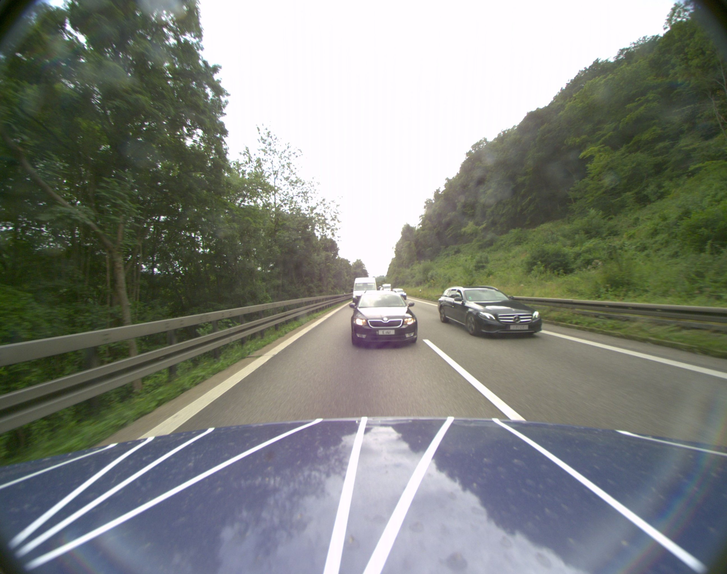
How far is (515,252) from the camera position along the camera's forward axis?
178ft

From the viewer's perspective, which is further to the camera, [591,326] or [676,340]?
[591,326]

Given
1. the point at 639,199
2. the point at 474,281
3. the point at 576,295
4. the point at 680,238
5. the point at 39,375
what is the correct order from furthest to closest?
the point at 639,199
the point at 474,281
the point at 680,238
the point at 576,295
the point at 39,375

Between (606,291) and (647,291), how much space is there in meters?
1.28

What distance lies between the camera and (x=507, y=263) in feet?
157

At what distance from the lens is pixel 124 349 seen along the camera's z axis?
141 inches

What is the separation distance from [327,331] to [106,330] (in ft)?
25.0

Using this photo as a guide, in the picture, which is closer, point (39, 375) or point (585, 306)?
point (39, 375)

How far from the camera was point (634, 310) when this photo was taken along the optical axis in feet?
22.5

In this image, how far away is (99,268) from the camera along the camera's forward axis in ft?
28.4

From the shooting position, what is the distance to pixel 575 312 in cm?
855

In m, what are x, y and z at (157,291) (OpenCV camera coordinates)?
(-11.44, 0.08, 14.07)

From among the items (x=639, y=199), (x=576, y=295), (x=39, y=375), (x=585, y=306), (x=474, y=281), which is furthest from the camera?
(x=639, y=199)

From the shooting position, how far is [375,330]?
20.3 ft

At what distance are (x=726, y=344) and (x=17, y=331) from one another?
1459cm

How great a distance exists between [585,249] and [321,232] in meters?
35.7

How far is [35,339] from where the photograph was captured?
5.87m

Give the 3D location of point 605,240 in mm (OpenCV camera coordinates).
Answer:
(32112, -6546, 34105)

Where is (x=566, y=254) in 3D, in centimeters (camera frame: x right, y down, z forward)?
(2556, -447, 3232)

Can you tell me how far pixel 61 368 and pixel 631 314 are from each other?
1128cm

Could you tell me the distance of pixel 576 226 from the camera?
4294cm

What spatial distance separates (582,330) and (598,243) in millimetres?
36793
